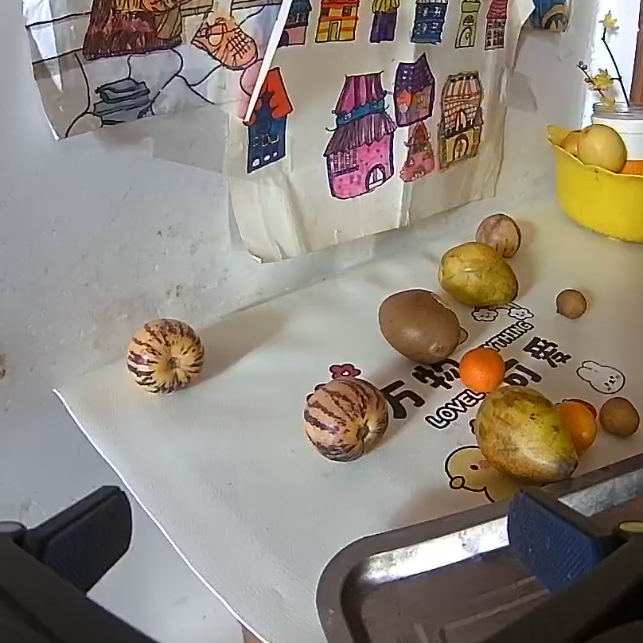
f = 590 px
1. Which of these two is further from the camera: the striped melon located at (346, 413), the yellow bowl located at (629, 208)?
the yellow bowl
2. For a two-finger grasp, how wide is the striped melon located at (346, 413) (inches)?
2.0 in or so.
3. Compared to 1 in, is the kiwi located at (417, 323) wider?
yep
